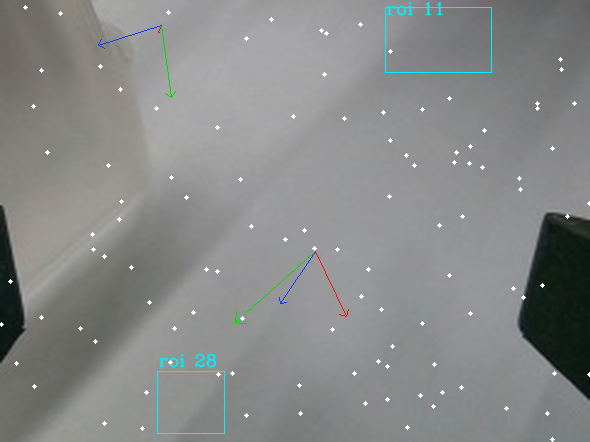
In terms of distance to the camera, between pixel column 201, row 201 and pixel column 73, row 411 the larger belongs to pixel column 201, row 201.
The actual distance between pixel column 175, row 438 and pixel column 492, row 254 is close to 0.108 m.
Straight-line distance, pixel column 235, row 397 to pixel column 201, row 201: 0.072 m.
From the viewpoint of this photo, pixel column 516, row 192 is 0.181 m away.
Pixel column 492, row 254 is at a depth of 0.167 m.
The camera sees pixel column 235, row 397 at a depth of 0.141 m.
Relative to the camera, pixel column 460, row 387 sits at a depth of 0.142 m.
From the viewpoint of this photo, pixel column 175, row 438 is 0.135 m away.
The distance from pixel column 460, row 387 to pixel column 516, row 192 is 0.072 m.
